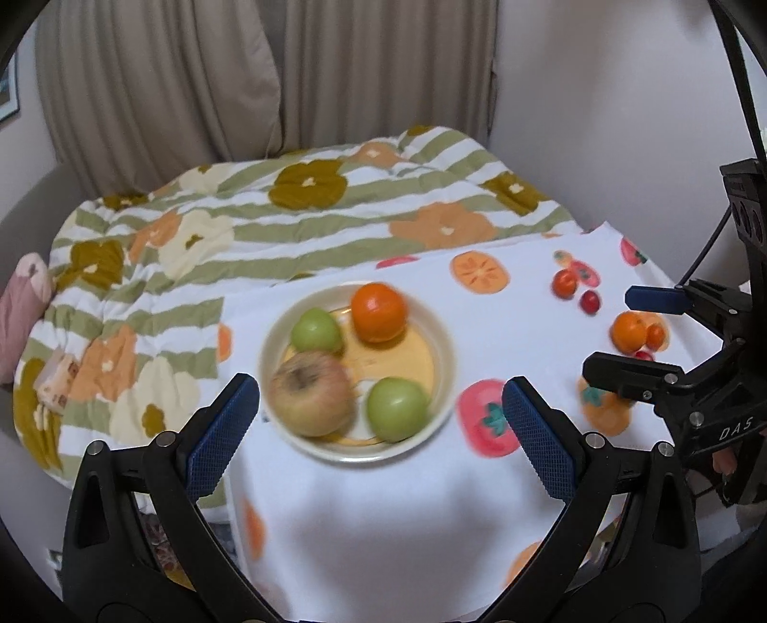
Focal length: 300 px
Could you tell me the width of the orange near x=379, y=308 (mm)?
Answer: Just about 56 millimeters.
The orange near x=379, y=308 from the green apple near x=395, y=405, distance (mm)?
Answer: Around 102 millimeters.
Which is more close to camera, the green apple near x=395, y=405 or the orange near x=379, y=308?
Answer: The green apple is nearer.
